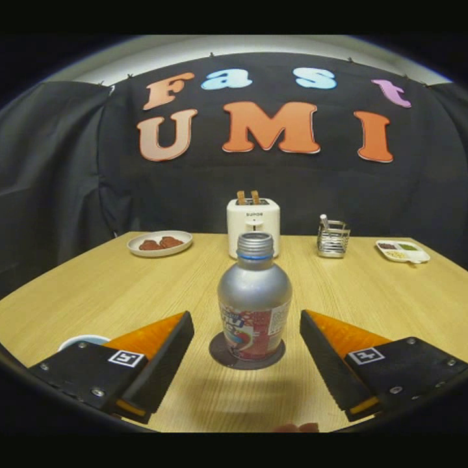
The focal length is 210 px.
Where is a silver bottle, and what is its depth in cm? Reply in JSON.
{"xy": [255, 299], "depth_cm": 17.2}
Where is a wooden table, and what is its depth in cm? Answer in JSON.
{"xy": [403, 299], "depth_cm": 31.2}
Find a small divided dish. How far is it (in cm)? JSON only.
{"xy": [402, 250], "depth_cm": 50.7}
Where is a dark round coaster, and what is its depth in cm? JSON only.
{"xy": [241, 364], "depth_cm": 22.8}
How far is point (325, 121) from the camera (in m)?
0.634
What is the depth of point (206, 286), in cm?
45.1
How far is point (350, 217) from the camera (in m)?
0.746
